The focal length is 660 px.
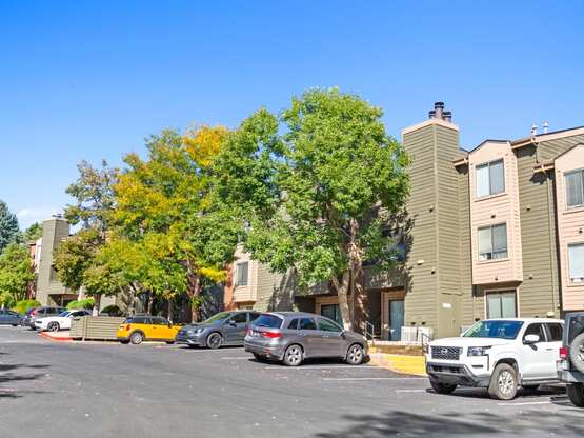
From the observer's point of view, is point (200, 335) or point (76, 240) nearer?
point (200, 335)

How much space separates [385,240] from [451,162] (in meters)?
4.75

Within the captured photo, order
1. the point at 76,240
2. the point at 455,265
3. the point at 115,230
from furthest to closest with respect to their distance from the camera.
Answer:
the point at 76,240 > the point at 115,230 > the point at 455,265

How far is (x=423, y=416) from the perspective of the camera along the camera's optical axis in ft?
36.2

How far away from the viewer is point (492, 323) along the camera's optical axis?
15772 millimetres

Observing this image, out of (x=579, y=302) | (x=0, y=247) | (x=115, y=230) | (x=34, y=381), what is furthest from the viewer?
(x=0, y=247)

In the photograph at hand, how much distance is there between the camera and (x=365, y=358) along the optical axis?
2225 cm

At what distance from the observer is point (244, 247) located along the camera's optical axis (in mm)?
29022

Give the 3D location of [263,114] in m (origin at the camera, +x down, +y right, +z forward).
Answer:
(-4.70, -1.28, 29.49)

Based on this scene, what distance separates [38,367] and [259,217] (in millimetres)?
13726

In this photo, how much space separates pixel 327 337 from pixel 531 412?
985 centimetres

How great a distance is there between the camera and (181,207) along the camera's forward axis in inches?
1422

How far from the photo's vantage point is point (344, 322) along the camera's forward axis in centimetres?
2809

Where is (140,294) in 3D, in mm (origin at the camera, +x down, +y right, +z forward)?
(5339, -10755, 46482)

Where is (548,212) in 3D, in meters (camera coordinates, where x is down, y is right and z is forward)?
(-0.27, 10.08, 26.10)

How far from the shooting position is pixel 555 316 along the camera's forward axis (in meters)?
25.2

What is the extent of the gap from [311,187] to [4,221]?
5944 centimetres

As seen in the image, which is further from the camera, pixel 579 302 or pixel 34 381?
pixel 579 302

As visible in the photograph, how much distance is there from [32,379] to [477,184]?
66.6 feet

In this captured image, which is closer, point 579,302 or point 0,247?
point 579,302

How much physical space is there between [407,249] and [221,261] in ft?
30.7

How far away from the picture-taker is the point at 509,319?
15.8 m

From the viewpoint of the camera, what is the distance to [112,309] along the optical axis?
53.5m
